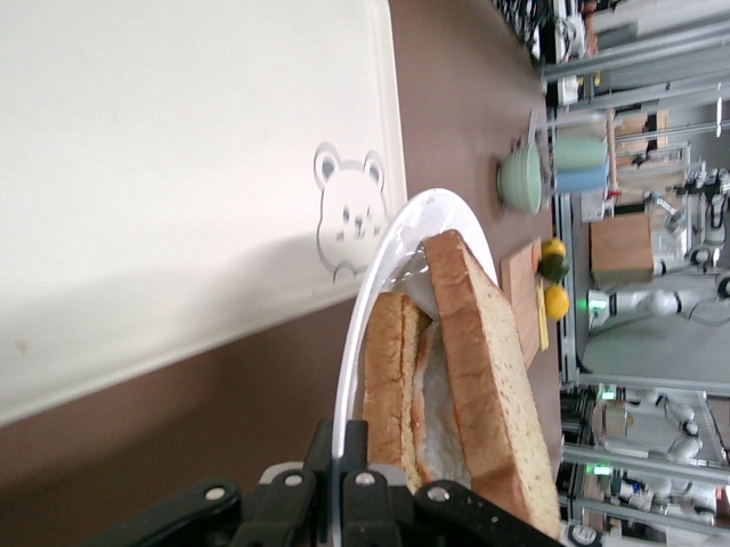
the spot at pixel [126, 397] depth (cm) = 18.9
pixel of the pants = no pants in view
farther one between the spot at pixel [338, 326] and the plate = spot at pixel [338, 326]
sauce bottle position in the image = no sauce bottle in view
